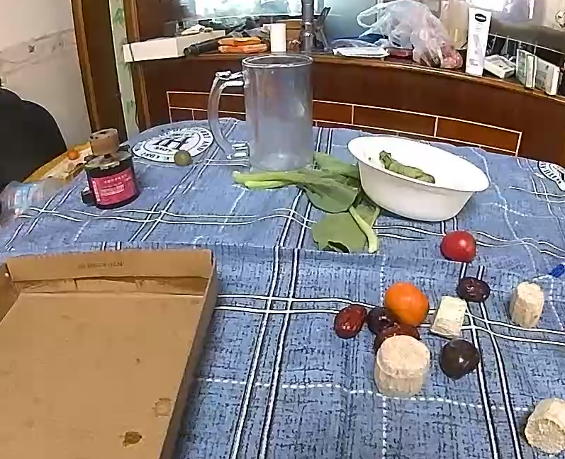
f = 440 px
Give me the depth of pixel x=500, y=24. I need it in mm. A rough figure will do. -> ~961 millimeters
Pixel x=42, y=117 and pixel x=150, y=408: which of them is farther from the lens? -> Pixel x=42, y=117
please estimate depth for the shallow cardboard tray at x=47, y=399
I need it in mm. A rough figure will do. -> ~245 millimeters
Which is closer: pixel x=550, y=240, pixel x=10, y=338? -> Pixel x=10, y=338
